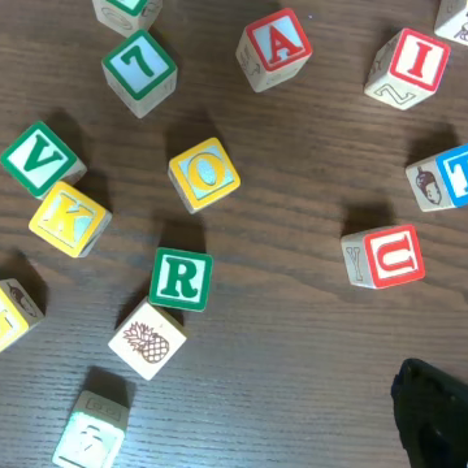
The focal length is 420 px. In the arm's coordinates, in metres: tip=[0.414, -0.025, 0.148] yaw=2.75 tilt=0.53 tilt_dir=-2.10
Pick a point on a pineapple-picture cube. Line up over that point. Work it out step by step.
Pineapple-picture cube: pixel (150, 337)
Going straight down, the gripper lands at: (165, 315)
Error right in the image: about -0.007 m
Error up in the image: about -0.012 m
Image right, in the arm's axes = (cos(yaw), sin(yaw)) = (cos(2.75), sin(2.75)) = (-0.924, 0.382)
Image up, in the arm's axes = (-sin(yaw), cos(yaw)) = (-0.382, -0.924)
Move = error right * image right + error up * image up = -0.007 * (-0.924, 0.382) + (-0.012) * (-0.382, -0.924) = (0.011, 0.008) m
Target = tip + move = (0.414, -0.025) + (0.011, 0.008) = (0.425, -0.017) m
Length of the move = sqrt(0.011^2 + 0.008^2) = 0.014 m
Lined up before moving (within 0.02 m)? 0.014 < 0.02, so yes
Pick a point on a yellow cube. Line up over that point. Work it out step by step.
Yellow cube: pixel (69, 221)
Going straight down, the gripper lands at: (165, 315)
Error right in the image: about -0.050 m
Error up in the image: about 0.048 m
Image right, in the arm's axes = (cos(yaw), sin(yaw)) = (cos(2.75), sin(2.75)) = (-0.924, 0.382)
Image up, in the arm's axes = (-sin(yaw), cos(yaw)) = (-0.382, -0.924)
Move = error right * image right + error up * image up = -0.050 * (-0.924, 0.382) + 0.048 * (-0.382, -0.924) = (0.028, -0.063) m
Target = tip + move = (0.414, -0.025) + (0.028, -0.063) = (0.442, -0.088) m
Length of the move = sqrt(0.028^2 + (-0.063)^2) = 0.069 m
Lined up before moving (within 0.02 m)? 0.069 >= 0.02, so no
